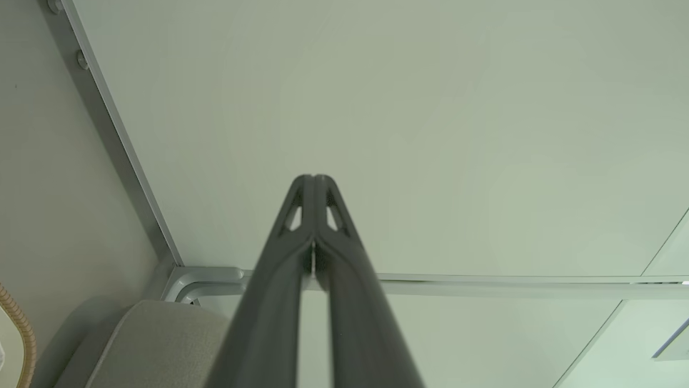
estimated depth of the surface at x=518, y=281 = 91.4 centimetres
closer: the surface at x=369, y=194 or the surface at x=648, y=7 = The surface at x=648, y=7
sensor-to-surface at x=579, y=293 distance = 90.6 centimetres
the surface at x=208, y=156 depth value = 67.5 centimetres
